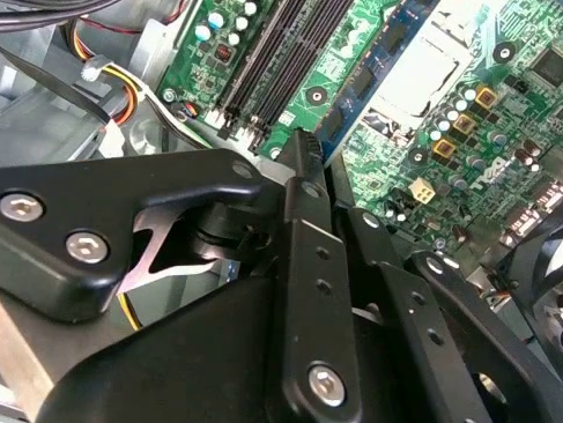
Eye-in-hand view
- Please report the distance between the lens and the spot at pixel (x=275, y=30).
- 9.3in
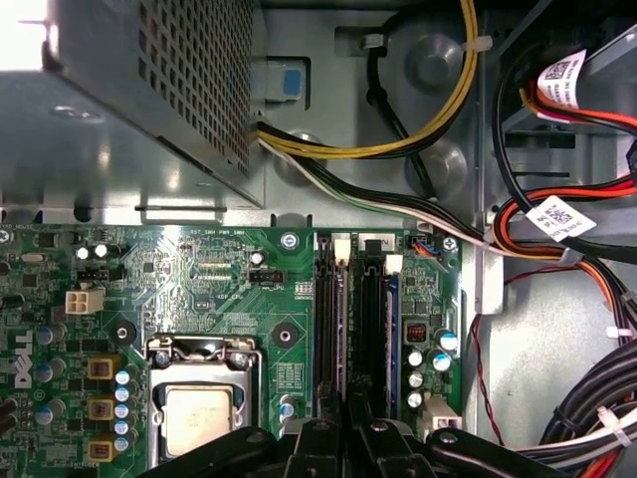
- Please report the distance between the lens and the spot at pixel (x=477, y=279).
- 7.3in
